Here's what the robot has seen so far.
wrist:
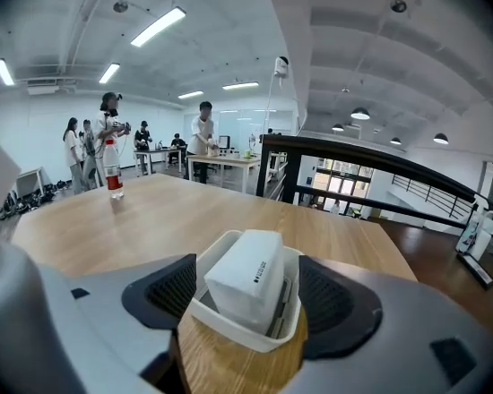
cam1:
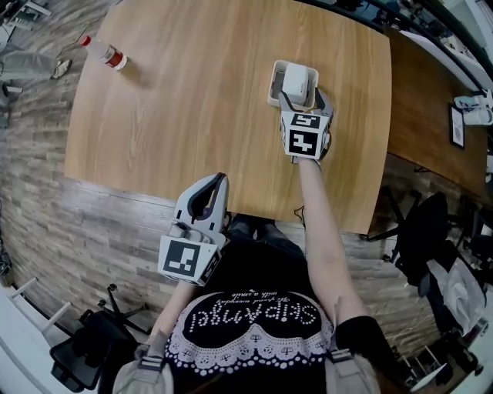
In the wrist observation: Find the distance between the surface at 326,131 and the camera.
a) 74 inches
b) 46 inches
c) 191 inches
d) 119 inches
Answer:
c
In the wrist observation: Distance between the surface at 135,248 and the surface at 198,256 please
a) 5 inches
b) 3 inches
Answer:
a
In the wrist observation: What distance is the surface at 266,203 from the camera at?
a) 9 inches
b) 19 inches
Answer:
b
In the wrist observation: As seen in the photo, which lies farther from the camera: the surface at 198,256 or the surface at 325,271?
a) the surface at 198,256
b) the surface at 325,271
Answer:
a
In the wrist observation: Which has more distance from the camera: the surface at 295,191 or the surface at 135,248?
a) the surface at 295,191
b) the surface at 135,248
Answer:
a
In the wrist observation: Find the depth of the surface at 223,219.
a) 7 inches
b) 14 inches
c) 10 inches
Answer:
b
